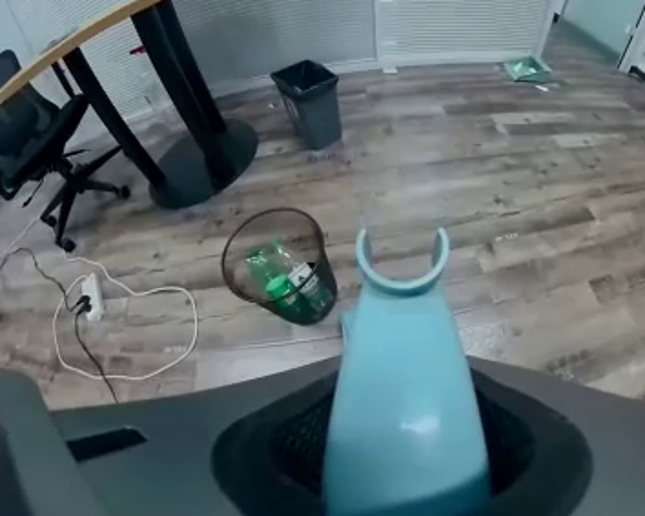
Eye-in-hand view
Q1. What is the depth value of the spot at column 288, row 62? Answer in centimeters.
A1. About 138.5 centimeters.

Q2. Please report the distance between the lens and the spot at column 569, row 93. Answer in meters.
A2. It's about 0.967 meters away.

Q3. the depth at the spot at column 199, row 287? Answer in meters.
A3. Around 0.942 meters.

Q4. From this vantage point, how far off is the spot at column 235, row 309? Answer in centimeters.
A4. The depth is 87.2 centimeters.

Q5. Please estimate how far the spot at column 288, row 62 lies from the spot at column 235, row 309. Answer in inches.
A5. Approximately 53.2 inches.

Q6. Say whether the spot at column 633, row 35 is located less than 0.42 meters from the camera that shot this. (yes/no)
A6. No.

